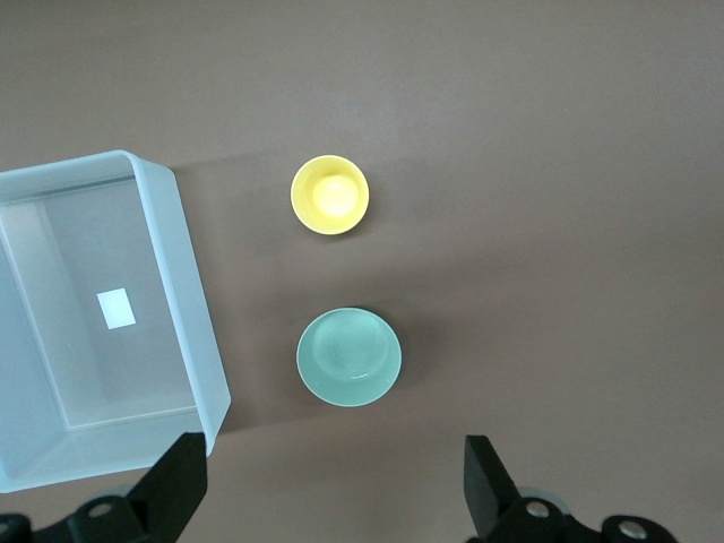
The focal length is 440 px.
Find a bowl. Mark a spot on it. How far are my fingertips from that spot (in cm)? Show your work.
Where the fingertips would meet: pixel (338, 442), depth: about 16.4 cm
Bowl: pixel (347, 351), depth: about 54.7 cm
Ahead = object depth - fingertip depth = 54.7 - 16.4 = 38.3 cm
Right of the fingertips: about -1.2 cm
Down from the fingertips: about 3.1 cm
Straight-line distance = sqrt(ahead^2 + right^2 + down^2) = sqrt(38.3^2 + (-1.2)^2 + 3.1^2) = 38.4 cm
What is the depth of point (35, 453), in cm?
51.3
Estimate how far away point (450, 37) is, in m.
0.480
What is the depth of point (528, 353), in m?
0.547
